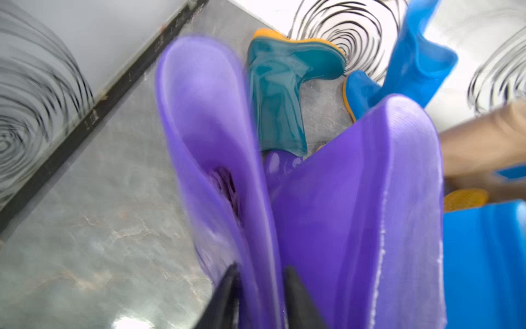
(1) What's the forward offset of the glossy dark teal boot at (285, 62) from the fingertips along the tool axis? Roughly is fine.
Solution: Roughly 39 cm.
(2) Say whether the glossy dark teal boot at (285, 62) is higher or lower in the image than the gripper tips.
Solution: Higher.
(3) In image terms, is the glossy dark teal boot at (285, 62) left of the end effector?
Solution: Nope.
